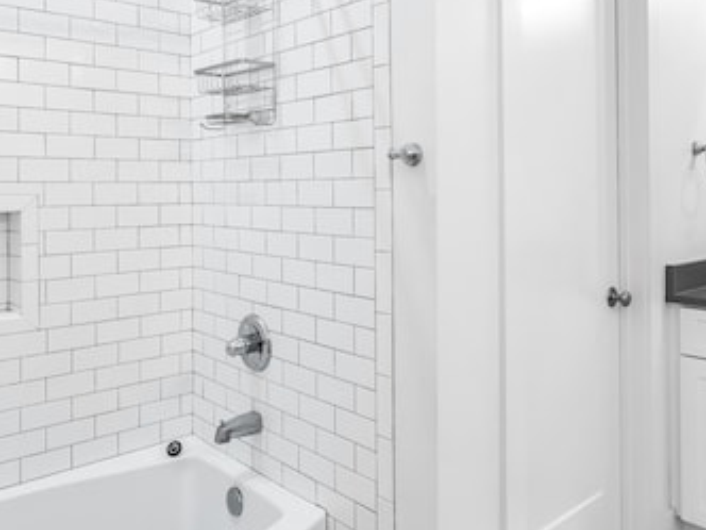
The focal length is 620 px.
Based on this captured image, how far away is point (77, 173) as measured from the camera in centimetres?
194

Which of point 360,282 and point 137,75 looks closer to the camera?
point 360,282

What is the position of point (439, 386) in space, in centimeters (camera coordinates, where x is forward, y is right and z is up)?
(146, 19, -27)

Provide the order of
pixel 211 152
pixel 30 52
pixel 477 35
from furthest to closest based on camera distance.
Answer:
1. pixel 211 152
2. pixel 30 52
3. pixel 477 35

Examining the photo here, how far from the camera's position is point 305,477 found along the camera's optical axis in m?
1.81

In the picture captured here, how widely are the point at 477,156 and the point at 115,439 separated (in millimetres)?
1499

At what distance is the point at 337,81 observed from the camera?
5.26 ft

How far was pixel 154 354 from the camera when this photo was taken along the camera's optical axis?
2.17 m

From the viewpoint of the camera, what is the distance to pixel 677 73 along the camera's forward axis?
2351 millimetres

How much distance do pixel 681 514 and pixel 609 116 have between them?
149 centimetres

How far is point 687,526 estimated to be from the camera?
2562 millimetres

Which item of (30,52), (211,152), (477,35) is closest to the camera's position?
(477,35)

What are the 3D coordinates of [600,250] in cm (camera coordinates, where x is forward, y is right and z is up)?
(229, 88, 6)

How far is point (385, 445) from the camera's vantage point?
1.57 metres

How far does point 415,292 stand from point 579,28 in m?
1.26

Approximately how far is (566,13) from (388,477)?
5.15 ft

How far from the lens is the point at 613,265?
2345mm

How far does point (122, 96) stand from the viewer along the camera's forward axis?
2.00 metres

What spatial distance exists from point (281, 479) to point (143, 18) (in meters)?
1.55

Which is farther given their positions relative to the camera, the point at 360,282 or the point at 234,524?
the point at 234,524

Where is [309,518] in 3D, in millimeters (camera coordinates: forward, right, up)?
(1719, -120, -657)

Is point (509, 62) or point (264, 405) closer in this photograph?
point (509, 62)

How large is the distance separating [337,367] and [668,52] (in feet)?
5.63
